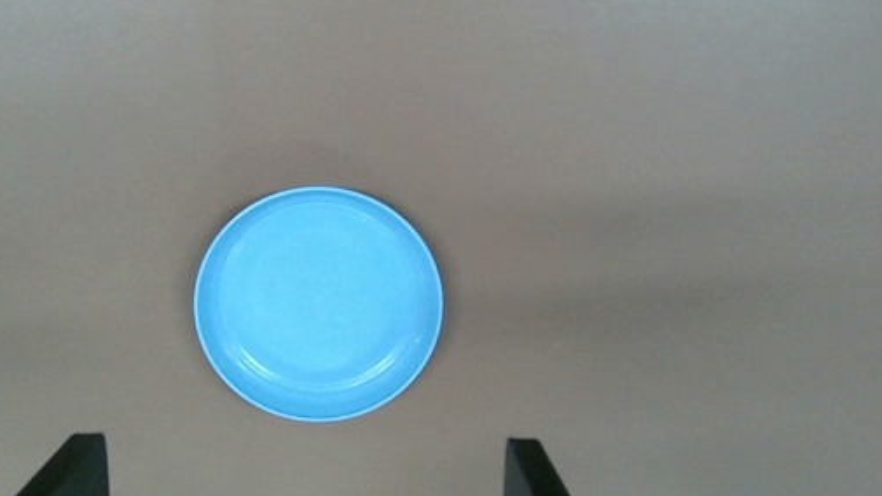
Q: To pick up the blue plate @ (320, 283), how wide is it across, in millimetres? Format: JSON
A: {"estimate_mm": 198}
Q: What's the distance from my viewpoint to the blue plate @ (320, 283), in millimetres? Format: JSON
A: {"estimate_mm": 549}
